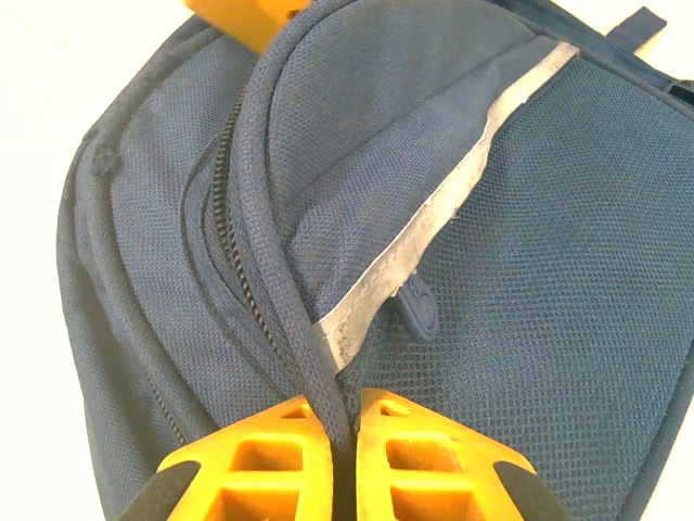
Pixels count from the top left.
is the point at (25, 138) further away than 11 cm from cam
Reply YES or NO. YES.
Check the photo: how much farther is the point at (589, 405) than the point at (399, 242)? Seen from the camera, the point at (589, 405) lies further off than the point at (399, 242) by about 3.5 cm.
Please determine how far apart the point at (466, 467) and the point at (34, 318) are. The point at (466, 467) and the point at (34, 318) are 21.1 cm apart.
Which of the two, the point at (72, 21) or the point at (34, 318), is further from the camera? Ranking the point at (72, 21) and the point at (34, 318) by depth, the farther comes out as the point at (72, 21).
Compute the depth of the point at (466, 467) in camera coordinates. The point at (466, 467) appears at a camera distance of 6.2 cm.
